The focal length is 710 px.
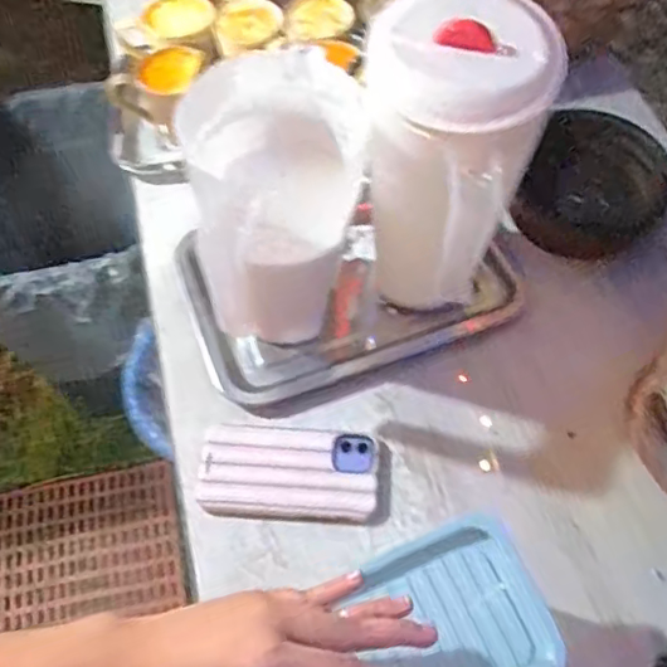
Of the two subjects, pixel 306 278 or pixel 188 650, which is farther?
pixel 306 278

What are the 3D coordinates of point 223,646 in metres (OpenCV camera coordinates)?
(-0.057, 0.161, 0.366)

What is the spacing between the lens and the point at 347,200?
54.0cm

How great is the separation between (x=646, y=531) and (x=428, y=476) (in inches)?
7.04

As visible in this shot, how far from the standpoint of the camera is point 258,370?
667mm

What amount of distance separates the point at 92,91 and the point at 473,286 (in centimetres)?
79.1

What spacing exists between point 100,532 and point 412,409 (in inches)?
36.37

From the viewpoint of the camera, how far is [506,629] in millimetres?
450

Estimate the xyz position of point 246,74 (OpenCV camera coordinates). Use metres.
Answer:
(-0.067, -0.198, 0.545)

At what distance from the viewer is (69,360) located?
1217 mm

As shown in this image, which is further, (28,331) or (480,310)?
(28,331)

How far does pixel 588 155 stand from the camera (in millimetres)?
706

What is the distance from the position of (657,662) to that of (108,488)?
107.9 centimetres

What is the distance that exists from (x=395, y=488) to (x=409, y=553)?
0.420ft

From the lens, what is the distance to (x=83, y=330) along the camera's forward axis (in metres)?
1.10

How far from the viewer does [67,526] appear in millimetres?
1341

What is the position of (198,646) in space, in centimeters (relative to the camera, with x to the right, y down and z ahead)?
(-7.0, 16.2, 36.9)

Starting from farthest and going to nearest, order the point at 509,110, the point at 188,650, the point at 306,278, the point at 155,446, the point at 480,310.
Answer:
the point at 155,446, the point at 480,310, the point at 306,278, the point at 509,110, the point at 188,650

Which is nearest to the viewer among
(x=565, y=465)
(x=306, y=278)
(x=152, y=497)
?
(x=306, y=278)

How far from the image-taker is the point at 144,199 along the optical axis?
75.4 centimetres

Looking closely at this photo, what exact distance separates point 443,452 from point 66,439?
1029mm

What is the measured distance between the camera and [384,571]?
46.6cm

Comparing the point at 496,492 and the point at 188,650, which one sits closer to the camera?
the point at 188,650
